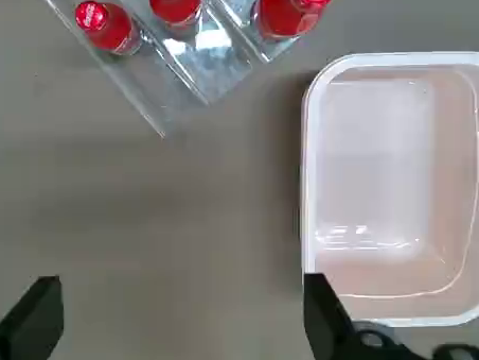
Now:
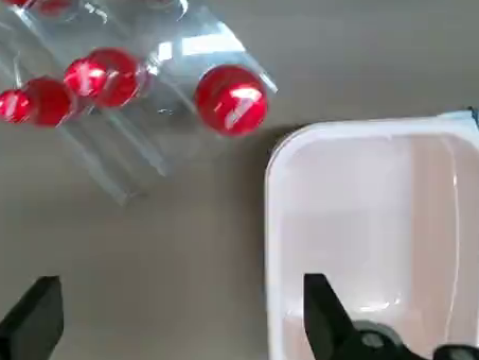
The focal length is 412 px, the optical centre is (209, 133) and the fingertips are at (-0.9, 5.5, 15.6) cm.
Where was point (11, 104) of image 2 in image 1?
[89, 14]
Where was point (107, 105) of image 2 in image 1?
[167, 23]
